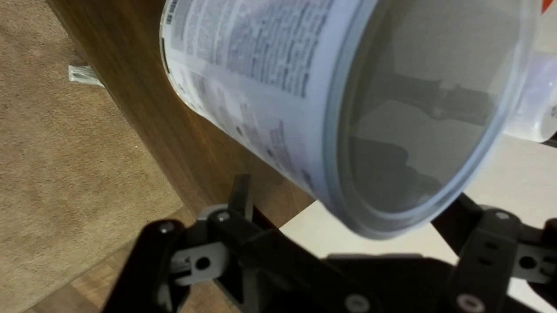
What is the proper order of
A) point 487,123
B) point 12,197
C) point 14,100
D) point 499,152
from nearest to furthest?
1. point 487,123
2. point 499,152
3. point 14,100
4. point 12,197

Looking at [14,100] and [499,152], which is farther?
[14,100]

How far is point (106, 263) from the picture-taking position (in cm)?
146.3

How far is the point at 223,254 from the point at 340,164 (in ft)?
0.19

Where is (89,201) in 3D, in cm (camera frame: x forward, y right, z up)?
(131.1, -78.4, -18.2)

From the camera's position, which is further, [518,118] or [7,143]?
[7,143]

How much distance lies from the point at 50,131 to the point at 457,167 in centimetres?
135.2

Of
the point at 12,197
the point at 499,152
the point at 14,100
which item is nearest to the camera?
the point at 499,152

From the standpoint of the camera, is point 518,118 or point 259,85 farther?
point 518,118

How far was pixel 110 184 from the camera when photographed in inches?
52.51

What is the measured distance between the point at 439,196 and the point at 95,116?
1.33 metres

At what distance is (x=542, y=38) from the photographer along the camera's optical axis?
0.35 m

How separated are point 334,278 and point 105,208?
1504 millimetres

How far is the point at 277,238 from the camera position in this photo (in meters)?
0.10

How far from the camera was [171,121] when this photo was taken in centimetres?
19.8

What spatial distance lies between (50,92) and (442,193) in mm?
1314

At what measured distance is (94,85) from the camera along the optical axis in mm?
1161

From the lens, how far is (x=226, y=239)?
0.10 metres

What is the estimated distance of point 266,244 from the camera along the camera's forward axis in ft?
0.31

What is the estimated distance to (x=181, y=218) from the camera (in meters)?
1.61

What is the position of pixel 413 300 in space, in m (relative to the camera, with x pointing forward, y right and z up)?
(0.081, 0.034, -0.037)

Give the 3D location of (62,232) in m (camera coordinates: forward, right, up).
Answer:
(1.294, -0.884, -0.307)

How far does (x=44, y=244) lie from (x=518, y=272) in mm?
1573
